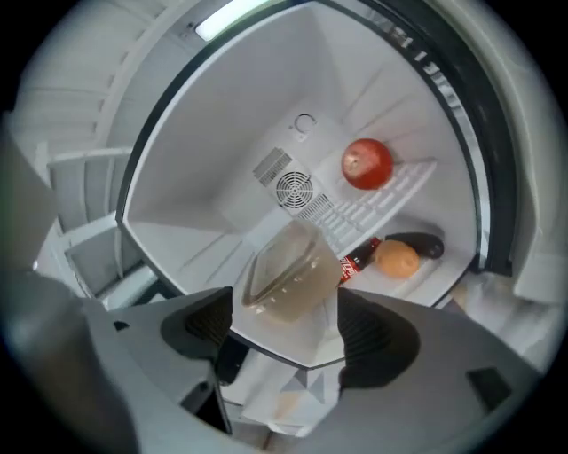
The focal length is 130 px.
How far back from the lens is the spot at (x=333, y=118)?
9.1 inches

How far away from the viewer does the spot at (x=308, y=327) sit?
10.1 inches

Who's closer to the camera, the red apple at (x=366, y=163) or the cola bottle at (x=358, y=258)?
the red apple

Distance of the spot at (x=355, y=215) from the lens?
7.5 inches

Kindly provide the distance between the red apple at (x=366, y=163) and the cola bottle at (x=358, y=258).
8.4 inches

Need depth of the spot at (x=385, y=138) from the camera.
6.4 inches

